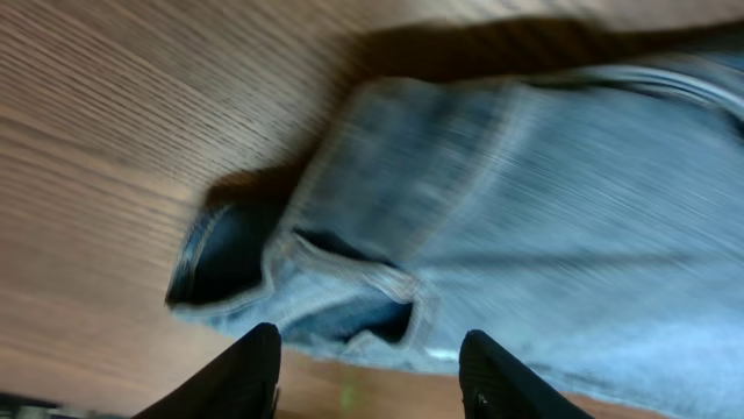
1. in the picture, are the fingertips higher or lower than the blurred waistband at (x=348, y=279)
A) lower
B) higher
A
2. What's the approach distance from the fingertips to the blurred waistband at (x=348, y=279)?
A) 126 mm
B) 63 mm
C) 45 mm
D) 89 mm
C
